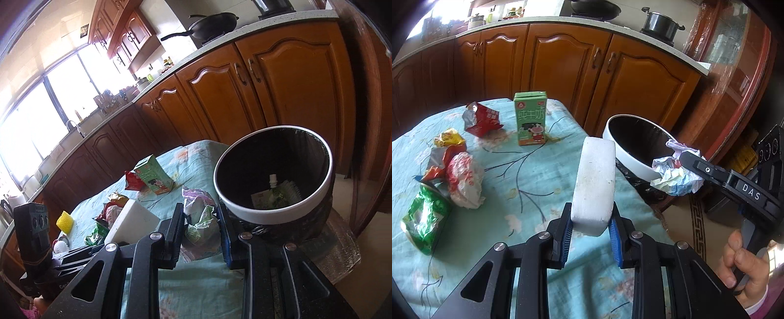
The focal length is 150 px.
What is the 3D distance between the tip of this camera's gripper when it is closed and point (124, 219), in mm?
106

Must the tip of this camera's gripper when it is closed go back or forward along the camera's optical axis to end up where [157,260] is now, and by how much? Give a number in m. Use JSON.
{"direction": "back", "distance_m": 0.064}

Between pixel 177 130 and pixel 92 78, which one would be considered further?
pixel 92 78

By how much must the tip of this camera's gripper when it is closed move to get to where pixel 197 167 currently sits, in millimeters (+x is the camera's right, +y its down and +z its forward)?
(-3, -38, 213)

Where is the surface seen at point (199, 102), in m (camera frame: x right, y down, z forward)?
(0.001, -0.409, 0.885)

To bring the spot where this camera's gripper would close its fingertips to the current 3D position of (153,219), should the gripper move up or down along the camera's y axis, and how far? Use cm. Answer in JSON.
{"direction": "down", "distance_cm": 3.3}

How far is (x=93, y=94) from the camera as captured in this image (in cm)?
162.3

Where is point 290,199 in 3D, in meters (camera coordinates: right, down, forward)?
(0.208, 0.071, 0.295)

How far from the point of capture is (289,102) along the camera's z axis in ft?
1.698

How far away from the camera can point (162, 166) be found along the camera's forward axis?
448 millimetres

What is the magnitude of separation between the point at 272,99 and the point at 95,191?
1.756 m

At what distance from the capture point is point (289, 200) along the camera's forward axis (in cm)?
29.3

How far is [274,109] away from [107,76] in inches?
93.59

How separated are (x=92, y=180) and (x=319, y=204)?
176.5cm

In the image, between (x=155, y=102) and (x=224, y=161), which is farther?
(x=155, y=102)

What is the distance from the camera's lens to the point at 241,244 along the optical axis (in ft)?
0.240

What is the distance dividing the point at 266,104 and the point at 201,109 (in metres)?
0.435

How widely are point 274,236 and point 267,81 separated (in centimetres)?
60.6

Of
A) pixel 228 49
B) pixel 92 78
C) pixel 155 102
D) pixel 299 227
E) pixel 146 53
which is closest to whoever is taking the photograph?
pixel 299 227

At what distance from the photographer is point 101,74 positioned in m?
1.632

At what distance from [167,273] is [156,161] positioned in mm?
223

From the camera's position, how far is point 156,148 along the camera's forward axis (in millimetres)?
1747

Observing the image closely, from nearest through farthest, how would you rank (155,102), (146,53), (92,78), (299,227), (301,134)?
(299,227)
(301,134)
(155,102)
(146,53)
(92,78)

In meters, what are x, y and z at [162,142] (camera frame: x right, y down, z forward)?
(-0.418, -0.296, 1.676)

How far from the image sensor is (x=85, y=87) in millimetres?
1530

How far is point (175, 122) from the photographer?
4.062 feet
